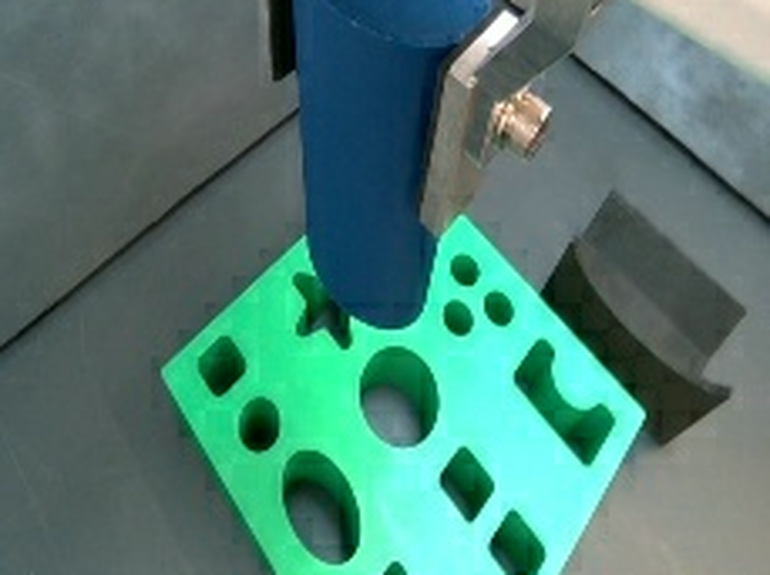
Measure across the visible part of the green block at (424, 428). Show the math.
Real size ~ 22.8 cm
Opposite edges: (274, 566), (552, 312)
Size in the image = sqrt((552 - 274)**2 + (566 - 312)**2) = 377 px
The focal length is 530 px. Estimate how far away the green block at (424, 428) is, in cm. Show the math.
Depth = focal length * real size / size in the image = 530 * 22.8 / 377 = 32.1 cm
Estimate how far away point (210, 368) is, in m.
0.362
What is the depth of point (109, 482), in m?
0.355
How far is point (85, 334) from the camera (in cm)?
40.2
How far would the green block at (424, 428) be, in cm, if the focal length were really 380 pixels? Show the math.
Depth = focal length * real size / size in the image = 380 * 22.8 / 377 = 23.0 cm
